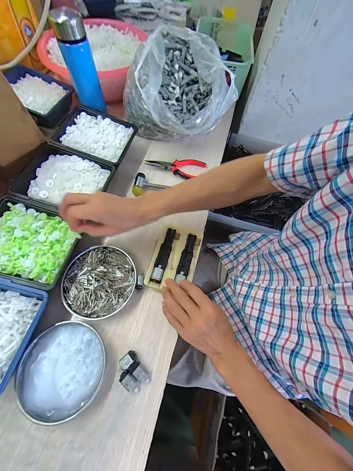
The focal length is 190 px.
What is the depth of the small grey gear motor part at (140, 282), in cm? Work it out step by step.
Edges: (140, 274), (139, 289)
Physical size parallel to the image plane ≈ 3.1 cm
Apparent size = sqrt((140 - 139)^2 + (289 - 274)^2) = 15 px
Depth = focal length * physical size / apparent size = 190 * 3.1 / 15 = 39.3 cm
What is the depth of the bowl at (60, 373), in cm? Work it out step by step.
Edges: (61, 322), (61, 423)
Physical size parallel to the image plane ≈ 16.4 cm
Apparent size = 423 - 322 = 101 px
Depth = focal length * physical size / apparent size = 190 * 16.4 / 101 = 30.9 cm
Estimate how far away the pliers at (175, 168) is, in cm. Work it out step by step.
Edges: (146, 164), (206, 164)
Physical size parallel to the image plane ≈ 16.1 cm
Apparent size = 206 - 146 = 60 px
Depth = focal length * physical size / apparent size = 190 * 16.1 / 60 = 51.0 cm
